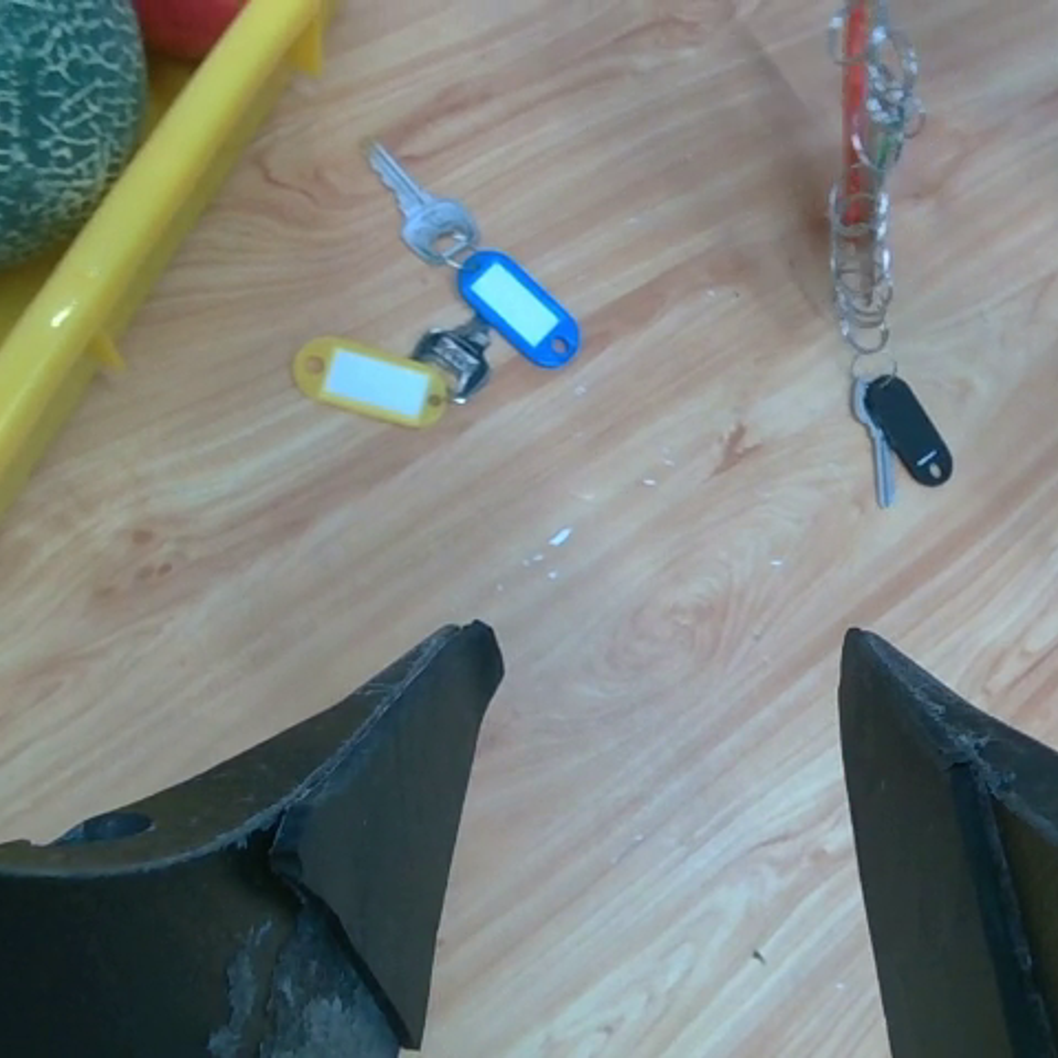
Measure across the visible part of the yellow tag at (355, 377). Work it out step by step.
True span ≈ 5.0 cm
Edge pixels: (293, 359), (446, 404)
Apparent span = √((446 - 293)² + (404 - 359)²) = 159 px
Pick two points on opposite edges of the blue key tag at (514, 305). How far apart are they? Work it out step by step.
True span ≈ 4.9 cm
Edge pixels: (468, 258), (569, 360)
Apparent span = √((569 - 468)² + (360 - 258)²) = 144 px
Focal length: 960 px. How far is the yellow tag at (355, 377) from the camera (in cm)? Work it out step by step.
Depth = focal length × true span / apparent span = 960 × 5.0 / 159 = 30.2 cm
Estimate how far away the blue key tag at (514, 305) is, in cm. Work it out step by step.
Depth = focal length × true span / apparent span = 960 × 4.9 / 144 = 32.7 cm
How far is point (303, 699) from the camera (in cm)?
28.0
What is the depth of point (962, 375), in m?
0.394
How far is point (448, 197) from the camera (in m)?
0.339
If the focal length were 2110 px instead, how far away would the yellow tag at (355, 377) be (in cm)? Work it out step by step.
Depth = focal length × true span / apparent span = 2110 × 5.0 / 159 = 66.4 cm
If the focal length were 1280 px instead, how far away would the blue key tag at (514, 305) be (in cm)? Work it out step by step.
Depth = focal length × true span / apparent span = 1280 × 4.9 / 144 = 43.6 cm
